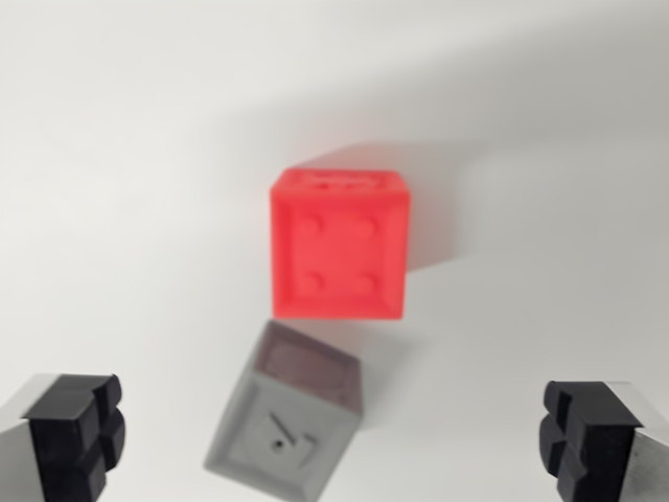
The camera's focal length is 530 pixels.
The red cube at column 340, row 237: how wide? 2.1 in
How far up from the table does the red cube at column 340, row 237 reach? 2.1 in
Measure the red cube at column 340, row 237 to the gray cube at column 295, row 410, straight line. 3.2 in
